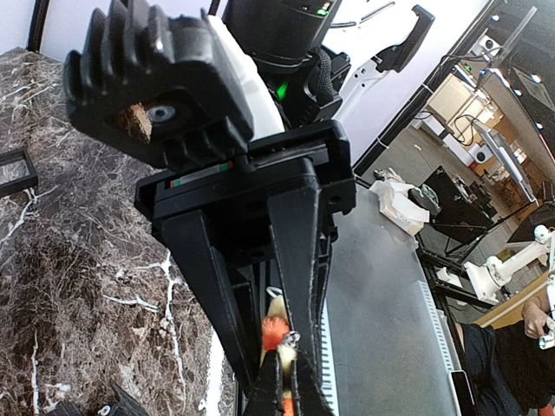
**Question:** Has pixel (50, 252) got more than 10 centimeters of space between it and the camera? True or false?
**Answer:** true

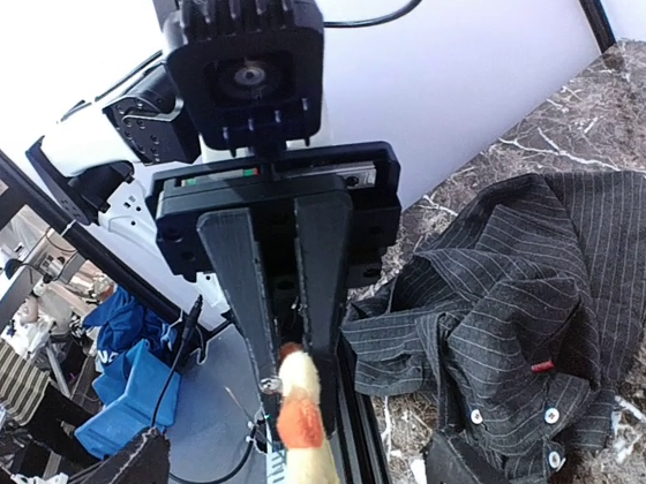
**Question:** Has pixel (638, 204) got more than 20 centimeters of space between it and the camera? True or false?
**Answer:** true

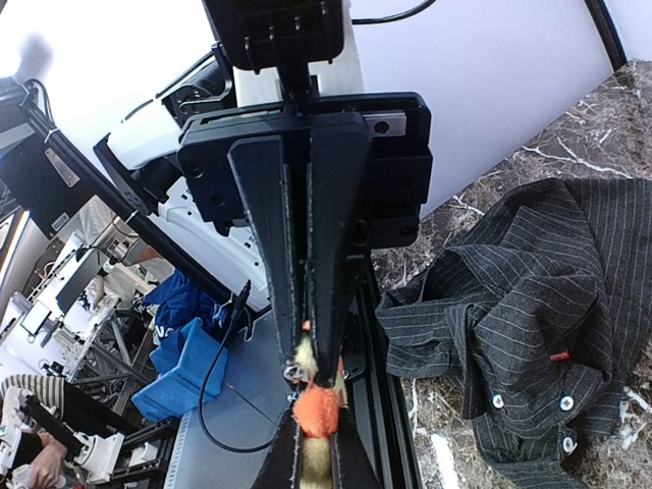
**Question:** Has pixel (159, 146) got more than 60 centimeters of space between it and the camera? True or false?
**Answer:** false

